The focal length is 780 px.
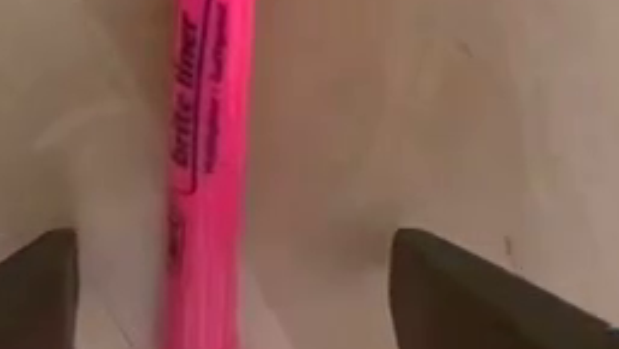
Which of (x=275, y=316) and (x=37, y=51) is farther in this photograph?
(x=275, y=316)

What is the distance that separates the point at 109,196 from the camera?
106mm

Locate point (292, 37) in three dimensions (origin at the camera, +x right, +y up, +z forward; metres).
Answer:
(-0.003, 0.018, 0.102)

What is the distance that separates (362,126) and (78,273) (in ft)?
0.14

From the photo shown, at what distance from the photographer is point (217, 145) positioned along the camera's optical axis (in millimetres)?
98

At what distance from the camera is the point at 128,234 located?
109mm

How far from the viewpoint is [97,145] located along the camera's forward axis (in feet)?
0.34

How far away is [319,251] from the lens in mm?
117

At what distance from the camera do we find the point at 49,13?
3.66 inches

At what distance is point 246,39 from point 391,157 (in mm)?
30

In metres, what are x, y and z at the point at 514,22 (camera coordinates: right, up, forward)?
(0.026, 0.020, 0.108)

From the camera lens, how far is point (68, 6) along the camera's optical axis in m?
0.09

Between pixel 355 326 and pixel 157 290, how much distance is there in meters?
0.03

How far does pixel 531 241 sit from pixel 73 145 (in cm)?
6.9

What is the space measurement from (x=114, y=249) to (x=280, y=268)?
25 millimetres

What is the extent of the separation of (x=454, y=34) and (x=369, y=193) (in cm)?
2.5

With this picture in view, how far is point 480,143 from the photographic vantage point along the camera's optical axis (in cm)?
11.5

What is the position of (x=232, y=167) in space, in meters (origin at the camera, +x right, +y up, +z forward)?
(-0.010, 0.001, 0.101)

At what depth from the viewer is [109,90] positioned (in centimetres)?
9.9
